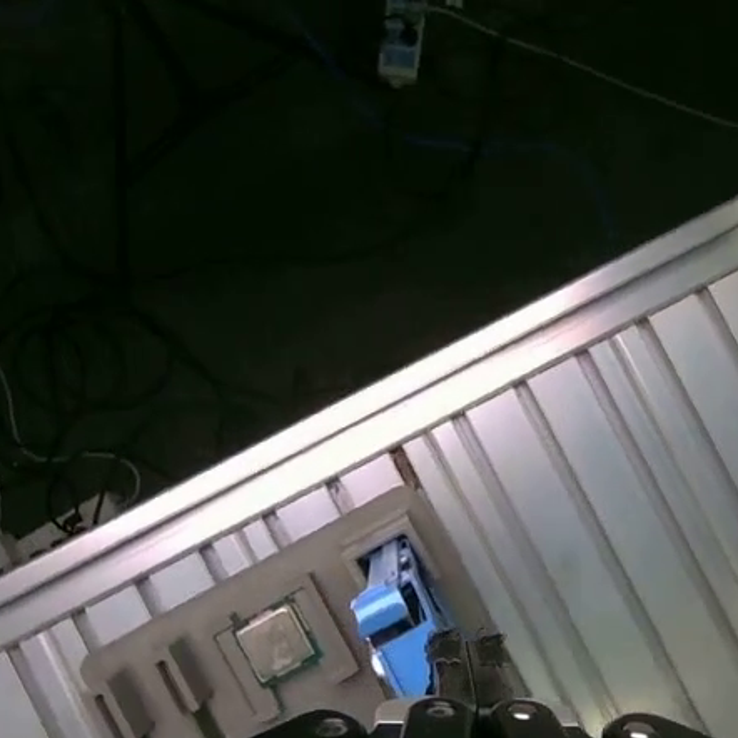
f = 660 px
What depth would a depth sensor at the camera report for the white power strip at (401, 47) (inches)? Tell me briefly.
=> The white power strip at (401, 47) has a depth from the camera of 47.5 in.
